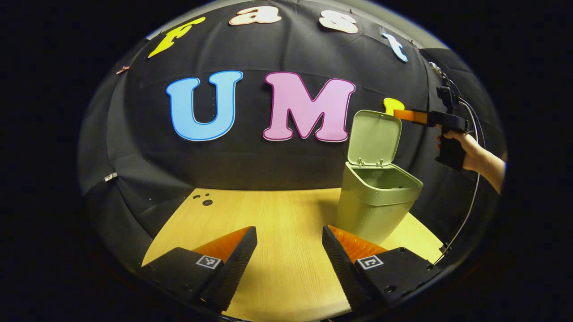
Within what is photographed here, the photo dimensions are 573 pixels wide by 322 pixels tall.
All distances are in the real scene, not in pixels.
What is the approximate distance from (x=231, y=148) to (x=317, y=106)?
387 mm

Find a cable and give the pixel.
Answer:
[470,210]

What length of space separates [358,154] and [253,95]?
1.421 ft

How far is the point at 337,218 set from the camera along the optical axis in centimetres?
46.7

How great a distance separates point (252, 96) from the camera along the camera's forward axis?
0.449 metres

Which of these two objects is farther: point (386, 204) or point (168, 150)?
point (168, 150)

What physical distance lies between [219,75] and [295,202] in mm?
685

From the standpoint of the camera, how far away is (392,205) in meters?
0.271

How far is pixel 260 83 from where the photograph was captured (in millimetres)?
428

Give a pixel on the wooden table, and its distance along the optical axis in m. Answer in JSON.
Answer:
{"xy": [268, 214], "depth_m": 0.554}

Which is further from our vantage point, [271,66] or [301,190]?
[301,190]

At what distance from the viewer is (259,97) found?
0.455m

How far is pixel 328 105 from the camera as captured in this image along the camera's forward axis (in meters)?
0.490

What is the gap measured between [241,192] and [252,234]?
613 millimetres

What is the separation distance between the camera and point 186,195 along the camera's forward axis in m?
0.642

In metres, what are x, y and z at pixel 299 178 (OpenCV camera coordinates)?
(0.062, 0.072, 0.670)

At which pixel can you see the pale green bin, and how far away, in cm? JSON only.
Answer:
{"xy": [378, 207], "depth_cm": 27.3}

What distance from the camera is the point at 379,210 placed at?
0.277 m

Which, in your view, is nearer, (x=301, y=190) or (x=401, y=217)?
(x=401, y=217)

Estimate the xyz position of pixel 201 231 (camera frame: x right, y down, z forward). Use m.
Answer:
(-0.321, 0.287, 0.412)
